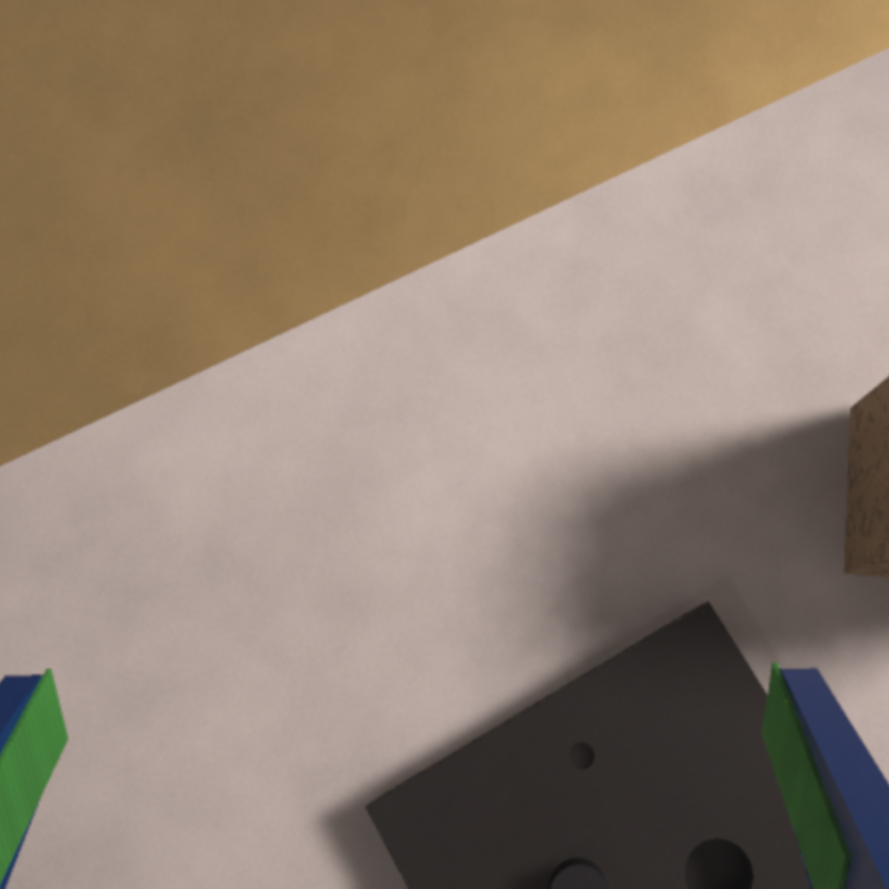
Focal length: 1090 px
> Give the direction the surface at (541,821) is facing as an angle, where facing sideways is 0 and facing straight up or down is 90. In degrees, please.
90°.
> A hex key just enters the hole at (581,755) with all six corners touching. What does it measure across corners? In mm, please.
7 mm.
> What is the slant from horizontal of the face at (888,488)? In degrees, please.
90°.
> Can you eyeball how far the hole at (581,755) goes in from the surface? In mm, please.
3 mm.
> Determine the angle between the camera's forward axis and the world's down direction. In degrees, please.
13°.
